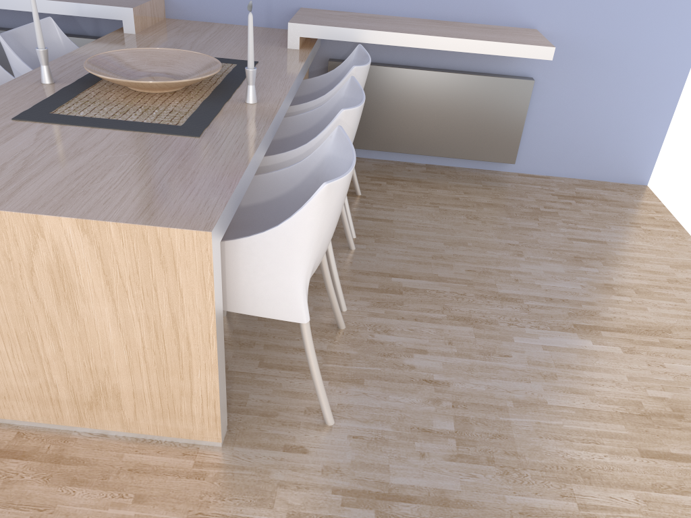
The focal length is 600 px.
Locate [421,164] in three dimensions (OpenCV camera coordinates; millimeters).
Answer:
(471, -588, 3709)

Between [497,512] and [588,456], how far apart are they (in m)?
0.39

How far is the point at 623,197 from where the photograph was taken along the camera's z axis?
3498 millimetres

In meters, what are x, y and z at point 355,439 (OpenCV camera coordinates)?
(0.03, 0.54, 1.80)

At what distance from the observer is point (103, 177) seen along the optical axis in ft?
5.15

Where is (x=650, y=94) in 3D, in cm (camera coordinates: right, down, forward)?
(173, -94, 340)

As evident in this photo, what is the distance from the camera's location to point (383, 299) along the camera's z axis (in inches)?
95.9

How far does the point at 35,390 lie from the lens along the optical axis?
1.68 metres

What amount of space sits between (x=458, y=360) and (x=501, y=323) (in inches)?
12.4

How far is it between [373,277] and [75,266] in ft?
4.49

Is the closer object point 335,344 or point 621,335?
point 335,344

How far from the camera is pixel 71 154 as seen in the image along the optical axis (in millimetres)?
1680

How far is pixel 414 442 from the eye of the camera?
181 centimetres

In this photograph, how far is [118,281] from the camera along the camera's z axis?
146cm

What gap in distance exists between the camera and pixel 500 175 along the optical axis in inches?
144

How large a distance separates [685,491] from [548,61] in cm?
241

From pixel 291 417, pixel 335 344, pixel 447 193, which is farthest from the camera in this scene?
pixel 447 193

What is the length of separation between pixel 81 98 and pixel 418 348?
1.48 meters

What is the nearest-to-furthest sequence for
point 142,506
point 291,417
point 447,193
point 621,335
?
point 142,506
point 291,417
point 621,335
point 447,193

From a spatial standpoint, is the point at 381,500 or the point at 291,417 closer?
the point at 381,500

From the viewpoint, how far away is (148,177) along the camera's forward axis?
62.4 inches

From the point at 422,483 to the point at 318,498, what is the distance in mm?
296
